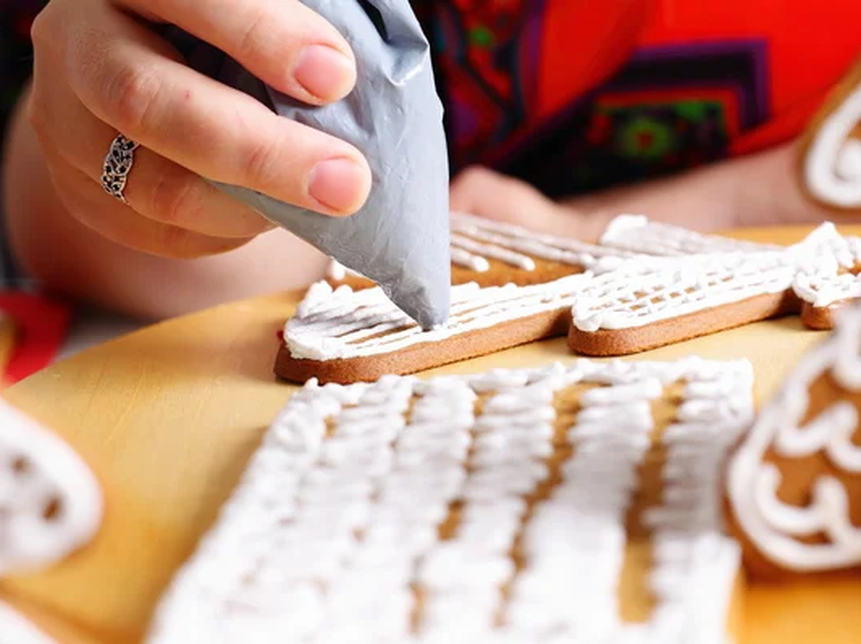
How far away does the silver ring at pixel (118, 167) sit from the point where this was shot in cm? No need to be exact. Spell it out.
forty-nine centimetres
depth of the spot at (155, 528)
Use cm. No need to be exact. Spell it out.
thirty-nine centimetres
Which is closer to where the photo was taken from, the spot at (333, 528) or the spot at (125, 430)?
the spot at (333, 528)
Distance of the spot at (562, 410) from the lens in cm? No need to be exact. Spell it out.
forty-two centimetres
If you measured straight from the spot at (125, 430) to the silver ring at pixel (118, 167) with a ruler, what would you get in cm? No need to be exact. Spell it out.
nine centimetres
